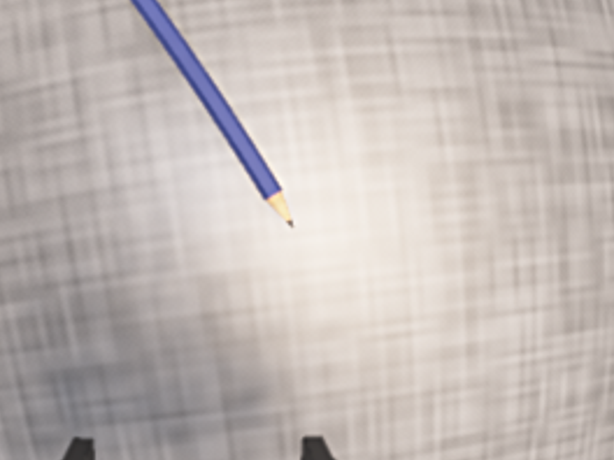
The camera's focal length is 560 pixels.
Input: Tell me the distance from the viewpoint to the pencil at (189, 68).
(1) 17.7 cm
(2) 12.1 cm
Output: (1)
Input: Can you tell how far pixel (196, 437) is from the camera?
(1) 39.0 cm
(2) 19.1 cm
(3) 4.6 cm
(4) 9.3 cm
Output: (2)
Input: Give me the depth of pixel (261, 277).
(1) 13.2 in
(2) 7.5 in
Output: (2)
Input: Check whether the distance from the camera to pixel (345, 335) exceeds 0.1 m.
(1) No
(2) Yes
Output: (2)
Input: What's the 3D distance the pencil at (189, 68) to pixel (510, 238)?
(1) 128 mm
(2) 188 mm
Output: (1)
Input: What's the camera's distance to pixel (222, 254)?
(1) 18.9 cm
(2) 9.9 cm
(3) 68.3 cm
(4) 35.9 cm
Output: (1)
